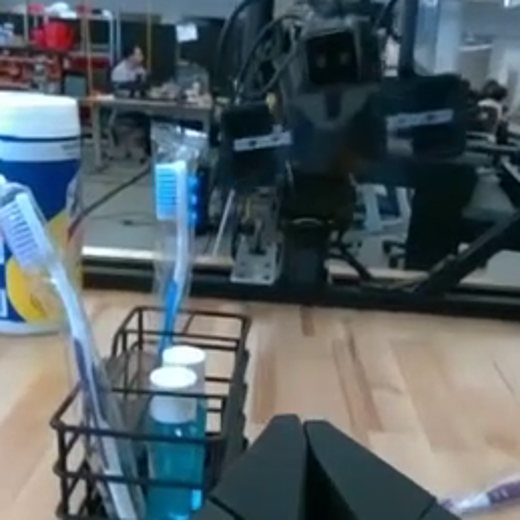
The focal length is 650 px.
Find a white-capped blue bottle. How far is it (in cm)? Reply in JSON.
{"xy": [177, 458], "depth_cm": 33.1}
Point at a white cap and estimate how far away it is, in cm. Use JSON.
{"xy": [171, 408], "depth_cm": 32.8}
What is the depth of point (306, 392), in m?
0.576
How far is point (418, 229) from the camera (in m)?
1.167
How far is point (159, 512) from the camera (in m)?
0.340
